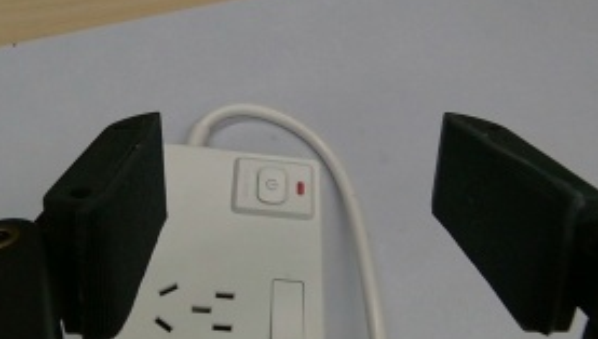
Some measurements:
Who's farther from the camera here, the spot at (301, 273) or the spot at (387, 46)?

the spot at (387, 46)

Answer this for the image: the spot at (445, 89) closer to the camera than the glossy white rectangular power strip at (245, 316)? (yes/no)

no

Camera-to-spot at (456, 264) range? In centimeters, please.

25.5 cm

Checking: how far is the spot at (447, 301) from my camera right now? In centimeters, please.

24.4 cm

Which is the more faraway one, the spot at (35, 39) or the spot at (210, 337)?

the spot at (35, 39)

